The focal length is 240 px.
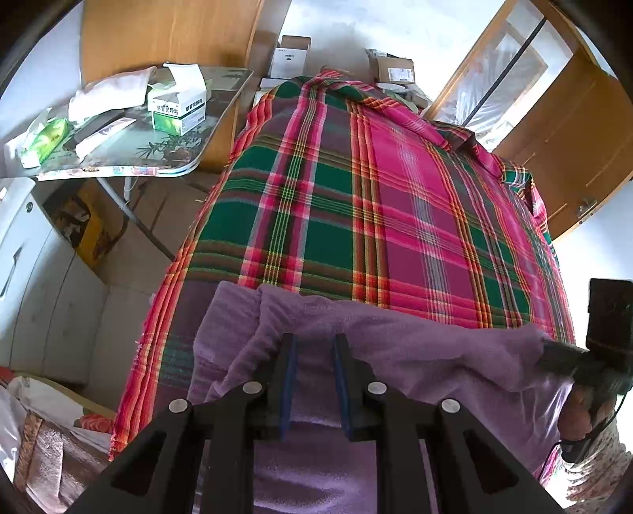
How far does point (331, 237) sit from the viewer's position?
191 millimetres

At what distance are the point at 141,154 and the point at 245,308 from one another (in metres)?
0.412

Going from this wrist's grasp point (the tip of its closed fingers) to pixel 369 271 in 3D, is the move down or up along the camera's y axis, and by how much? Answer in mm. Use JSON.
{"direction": "up", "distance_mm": 40}

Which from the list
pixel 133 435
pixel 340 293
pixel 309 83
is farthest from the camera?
pixel 309 83

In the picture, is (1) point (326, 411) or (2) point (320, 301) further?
(2) point (320, 301)

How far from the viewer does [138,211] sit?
2.781 ft

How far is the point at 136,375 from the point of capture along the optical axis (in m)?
0.118

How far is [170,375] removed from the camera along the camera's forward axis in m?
0.115

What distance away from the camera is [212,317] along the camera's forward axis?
128mm

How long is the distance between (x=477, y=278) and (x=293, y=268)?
8.45 inches

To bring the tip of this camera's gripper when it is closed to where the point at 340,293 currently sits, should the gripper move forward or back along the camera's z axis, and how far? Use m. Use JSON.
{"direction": "forward", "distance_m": 0.041}

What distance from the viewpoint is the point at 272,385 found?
8.5 centimetres

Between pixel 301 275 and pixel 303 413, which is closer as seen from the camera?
pixel 303 413

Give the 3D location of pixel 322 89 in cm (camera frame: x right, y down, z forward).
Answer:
(1.5, -31.2, 31.3)

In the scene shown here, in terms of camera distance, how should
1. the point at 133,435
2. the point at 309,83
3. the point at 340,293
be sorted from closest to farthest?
the point at 133,435
the point at 340,293
the point at 309,83

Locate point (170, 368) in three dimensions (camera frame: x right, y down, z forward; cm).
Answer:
(-8.4, 5.3, 11.7)

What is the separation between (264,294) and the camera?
14.1 cm

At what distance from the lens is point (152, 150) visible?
33.0 centimetres

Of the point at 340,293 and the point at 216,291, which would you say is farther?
the point at 340,293

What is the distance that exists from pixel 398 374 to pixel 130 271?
39.14 inches

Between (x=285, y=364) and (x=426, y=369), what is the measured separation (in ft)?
0.330

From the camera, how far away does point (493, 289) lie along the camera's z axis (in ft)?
0.789

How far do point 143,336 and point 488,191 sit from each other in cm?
57.3

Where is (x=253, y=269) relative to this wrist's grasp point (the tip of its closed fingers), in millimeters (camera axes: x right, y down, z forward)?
(-40, -40, 29)

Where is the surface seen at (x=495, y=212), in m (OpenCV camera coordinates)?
(0.330, -0.119, 0.340)

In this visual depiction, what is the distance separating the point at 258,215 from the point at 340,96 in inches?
12.10

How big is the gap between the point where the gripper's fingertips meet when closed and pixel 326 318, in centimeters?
1.6
